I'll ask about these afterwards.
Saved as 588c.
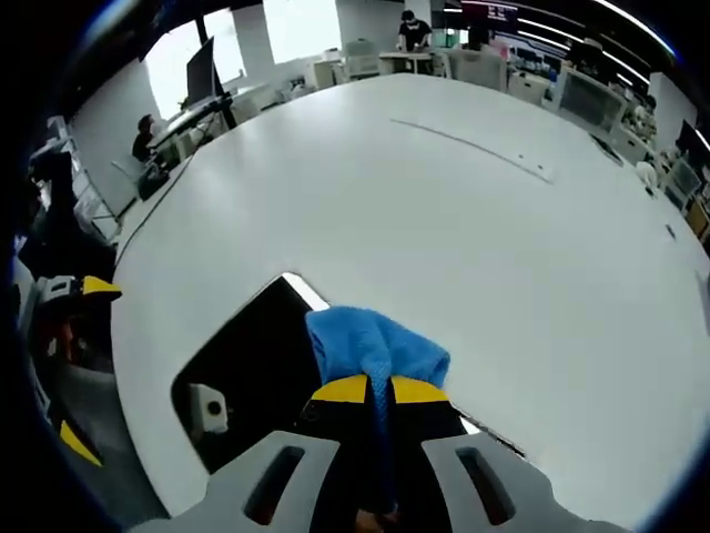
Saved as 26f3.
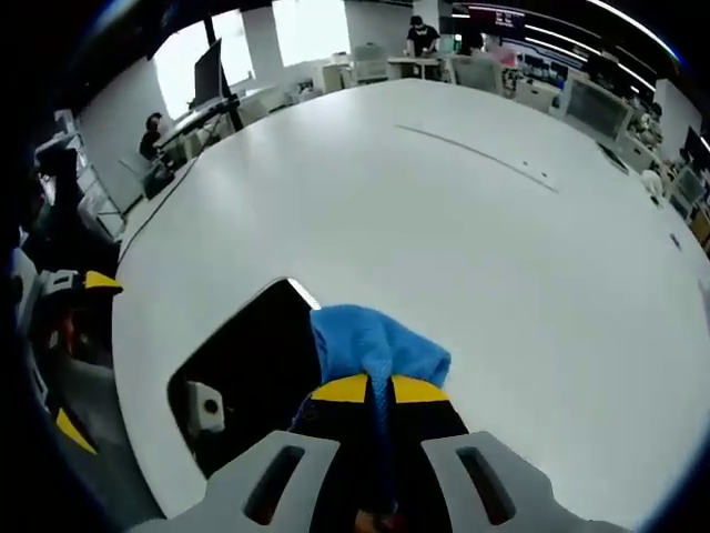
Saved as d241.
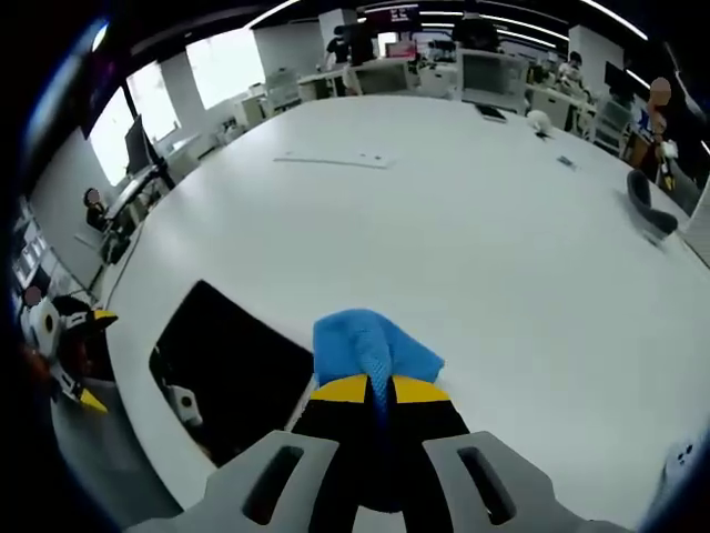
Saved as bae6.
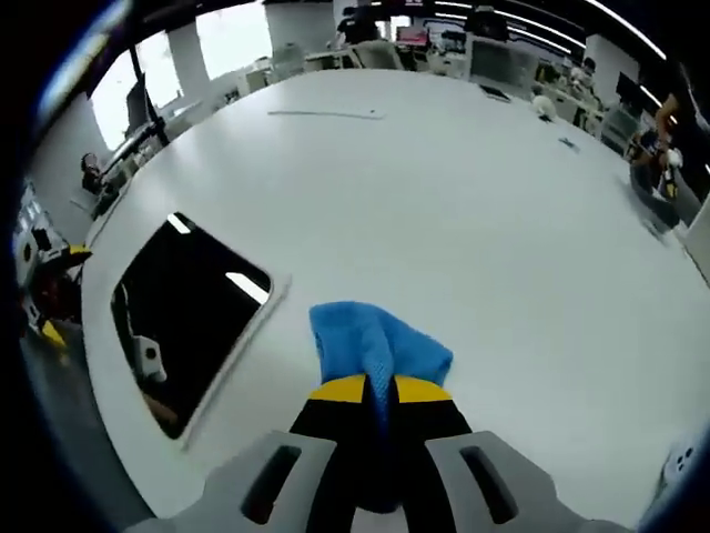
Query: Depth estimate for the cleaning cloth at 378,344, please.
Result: The depth is 11.6 cm.
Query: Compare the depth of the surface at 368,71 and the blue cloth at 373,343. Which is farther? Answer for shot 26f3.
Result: I'd go with the surface at 368,71.
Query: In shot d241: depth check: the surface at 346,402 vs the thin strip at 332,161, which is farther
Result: The thin strip at 332,161 is further away.
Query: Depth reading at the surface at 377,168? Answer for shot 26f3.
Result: Approximately 27.2 cm.
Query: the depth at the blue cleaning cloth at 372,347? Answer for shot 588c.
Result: About 11.7 cm.
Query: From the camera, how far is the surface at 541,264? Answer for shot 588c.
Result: 16.7 cm or so.
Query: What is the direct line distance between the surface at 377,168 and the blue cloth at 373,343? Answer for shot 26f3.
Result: Looks like 22.7 cm.
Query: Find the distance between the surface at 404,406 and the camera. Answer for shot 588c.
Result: Around 7.7 cm.
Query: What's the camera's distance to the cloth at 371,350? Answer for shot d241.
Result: 11.9 cm or so.
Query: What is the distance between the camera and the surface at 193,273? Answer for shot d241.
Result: It's 28.8 cm away.
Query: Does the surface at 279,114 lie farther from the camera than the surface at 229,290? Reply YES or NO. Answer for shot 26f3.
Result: YES
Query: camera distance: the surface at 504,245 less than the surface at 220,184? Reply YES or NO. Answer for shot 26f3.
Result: YES
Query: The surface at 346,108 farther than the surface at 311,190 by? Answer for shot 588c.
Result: It's 19.0 cm farther away.
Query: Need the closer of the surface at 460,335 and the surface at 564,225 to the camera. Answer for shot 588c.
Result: Should be the surface at 460,335.
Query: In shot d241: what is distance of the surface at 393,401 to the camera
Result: About 8.3 cm.
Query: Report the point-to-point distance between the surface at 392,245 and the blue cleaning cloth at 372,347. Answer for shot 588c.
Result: About 9.8 cm apart.
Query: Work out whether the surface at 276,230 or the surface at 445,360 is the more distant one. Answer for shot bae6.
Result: I think the surface at 276,230.
